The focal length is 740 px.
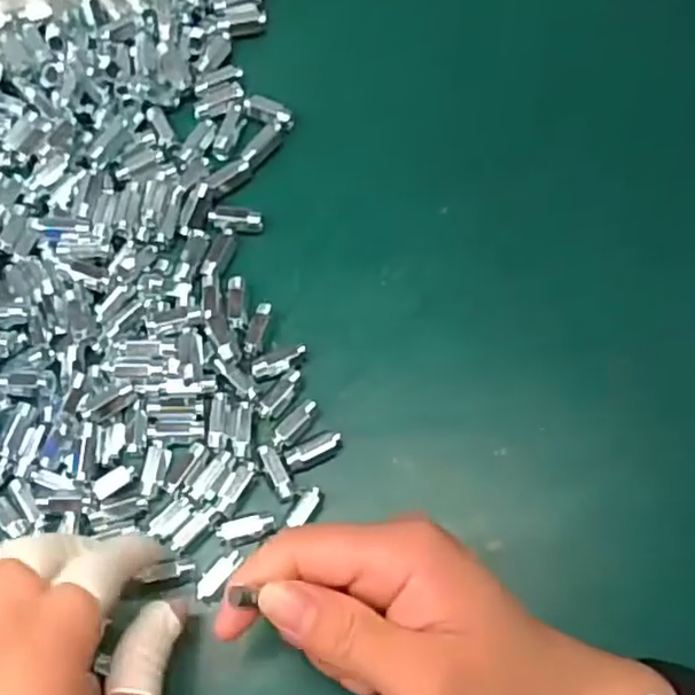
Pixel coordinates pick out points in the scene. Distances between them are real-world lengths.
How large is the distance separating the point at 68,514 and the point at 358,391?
152 millimetres

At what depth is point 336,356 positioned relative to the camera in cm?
37.5

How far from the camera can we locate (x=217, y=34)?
0.436 m

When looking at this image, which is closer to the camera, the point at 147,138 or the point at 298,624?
the point at 298,624

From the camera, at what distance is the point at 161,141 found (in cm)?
40.9

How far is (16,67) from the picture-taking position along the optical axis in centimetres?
41.6

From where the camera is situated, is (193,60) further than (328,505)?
Yes

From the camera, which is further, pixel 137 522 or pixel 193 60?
pixel 193 60

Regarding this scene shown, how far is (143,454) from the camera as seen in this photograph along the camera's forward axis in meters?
0.338

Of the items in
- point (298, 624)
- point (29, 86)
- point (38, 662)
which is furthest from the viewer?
point (29, 86)

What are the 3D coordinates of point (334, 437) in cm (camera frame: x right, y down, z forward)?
(-0.7, 4.3, 34.3)

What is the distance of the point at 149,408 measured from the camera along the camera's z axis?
34.4 centimetres

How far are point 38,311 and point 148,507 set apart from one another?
0.119 metres

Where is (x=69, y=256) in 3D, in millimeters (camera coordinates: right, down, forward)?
(-141, -46, 368)

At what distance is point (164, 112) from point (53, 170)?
0.069 m

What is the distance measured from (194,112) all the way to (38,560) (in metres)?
0.262

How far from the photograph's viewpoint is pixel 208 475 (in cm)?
33.5

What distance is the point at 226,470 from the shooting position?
1.104ft

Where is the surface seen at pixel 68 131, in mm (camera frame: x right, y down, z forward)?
(-152, -115, 402)

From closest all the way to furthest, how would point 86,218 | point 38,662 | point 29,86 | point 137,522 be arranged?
point 38,662 → point 137,522 → point 86,218 → point 29,86

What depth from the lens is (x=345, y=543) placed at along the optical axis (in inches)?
10.21

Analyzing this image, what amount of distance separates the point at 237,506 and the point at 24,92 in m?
0.263

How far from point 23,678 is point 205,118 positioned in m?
0.308
